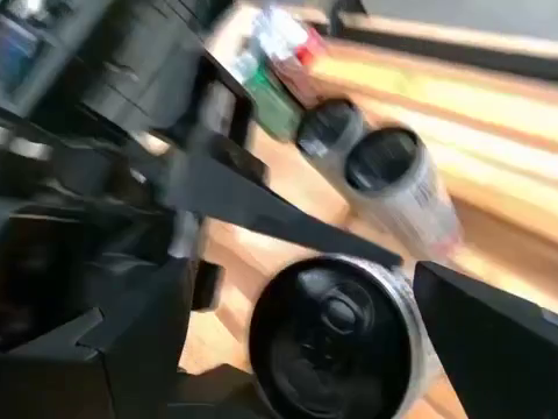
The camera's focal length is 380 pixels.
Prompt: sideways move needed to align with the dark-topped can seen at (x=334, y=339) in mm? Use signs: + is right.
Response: +8

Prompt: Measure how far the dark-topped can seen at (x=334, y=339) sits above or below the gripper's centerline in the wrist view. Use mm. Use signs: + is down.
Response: +27

